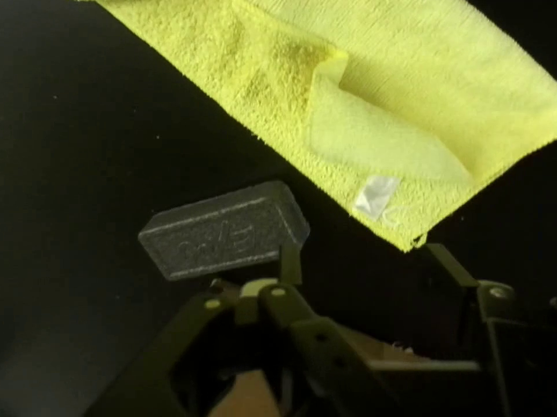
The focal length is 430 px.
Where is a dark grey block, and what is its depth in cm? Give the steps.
Location: (224, 234)
Edge pixels: (214, 197), (233, 267)
Size in the image = √((233 − 214)² + (267 − 197)²) = 73 px
True size ≈ 5.6 cm
Distance from the camera = focal length × true size ÷ size in the image = 430 × 5.6 ÷ 73 = 33.0 cm
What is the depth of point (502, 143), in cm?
24.1
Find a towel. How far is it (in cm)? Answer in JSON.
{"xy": [433, 98], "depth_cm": 24.2}
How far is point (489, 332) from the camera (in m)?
0.098
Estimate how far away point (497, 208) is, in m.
0.274
